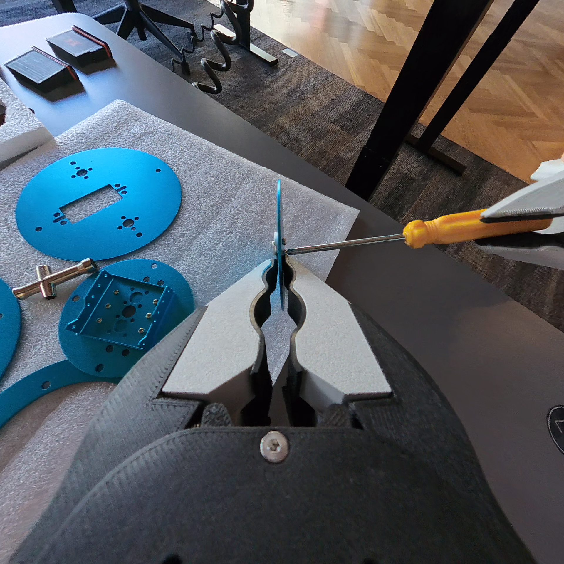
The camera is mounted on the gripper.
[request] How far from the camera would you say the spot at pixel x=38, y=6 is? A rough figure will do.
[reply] 1.58 metres.
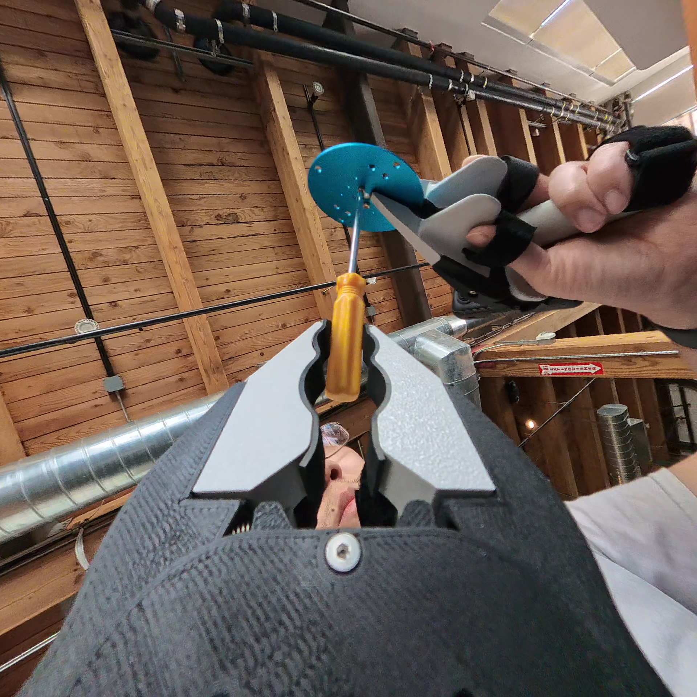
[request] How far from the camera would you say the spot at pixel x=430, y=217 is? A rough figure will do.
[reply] 0.19 metres.
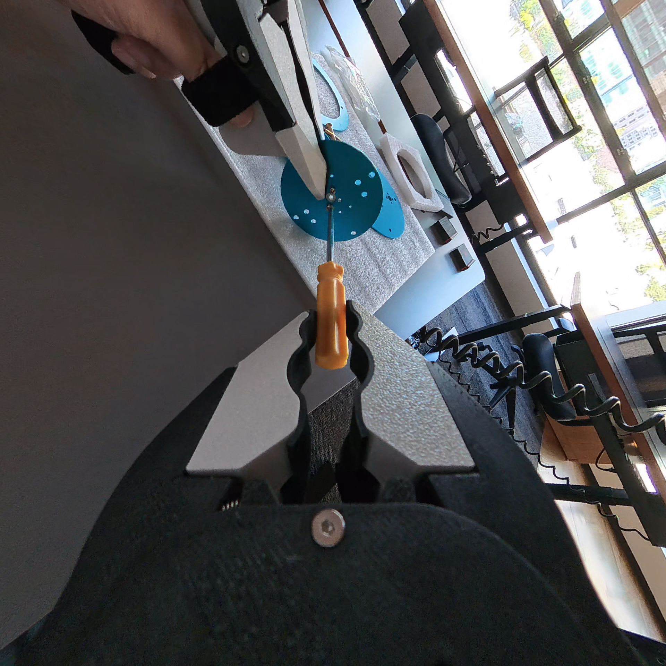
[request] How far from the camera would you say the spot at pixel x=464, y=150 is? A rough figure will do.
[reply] 1.18 metres.
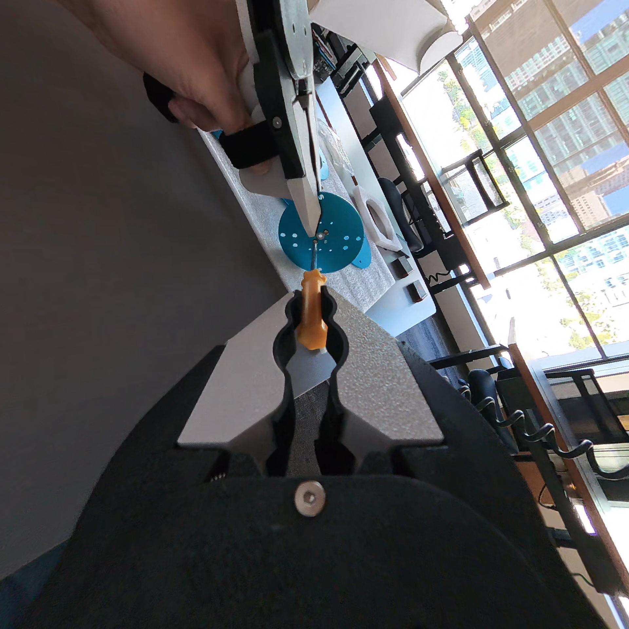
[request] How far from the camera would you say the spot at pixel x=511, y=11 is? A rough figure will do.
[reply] 2.58 metres.
